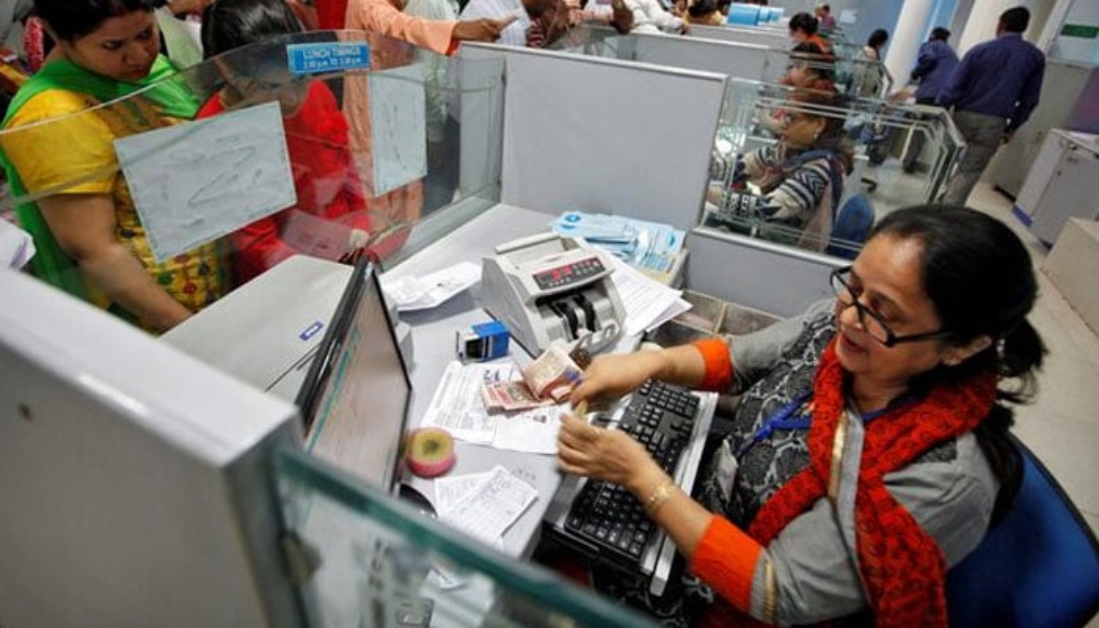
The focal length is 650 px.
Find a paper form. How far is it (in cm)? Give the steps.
Position in the image: (478, 419)
Edge pixels: (435, 390), (556, 437)
Size in pixels = √((556 - 435)² + (437 - 390)²) = 130 px
True size ≈ 25.4 cm
Distance = focal length · true size / size in pixels = 650 · 25.4 / 130 = 127.0 cm
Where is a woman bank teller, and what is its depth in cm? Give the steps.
Position in the image: (842, 432)
Edge pixels: (630, 602), (1030, 272)
Size in pixels = √((1030 - 630)² + (602 - 272)²) = 519 px
True size ≈ 81.6 cm
Distance = focal length · true size / size in pixels = 650 · 81.6 / 519 = 102.2 cm
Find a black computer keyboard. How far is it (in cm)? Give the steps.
Position in the image: (614, 500)
Edge pixels: (598, 550), (675, 387)
Size in pixels = √((675 - 598)² + (550 - 387)²) = 180 px
True size ≈ 33.5 cm
Distance = focal length · true size / size in pixels = 650 · 33.5 / 180 = 121.0 cm
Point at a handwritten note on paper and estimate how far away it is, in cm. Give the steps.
Position in the image: (206, 178)
Edge pixels: (137, 203), (284, 146)
Size in pixels = √((284 - 137)² + (203 - 146)²) = 158 px
True size ≈ 29.3 cm
Distance = focal length · true size / size in pixels = 650 · 29.3 / 158 = 120.5 cm
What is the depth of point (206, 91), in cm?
120.1
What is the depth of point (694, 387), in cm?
147.7
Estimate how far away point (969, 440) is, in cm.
97.2
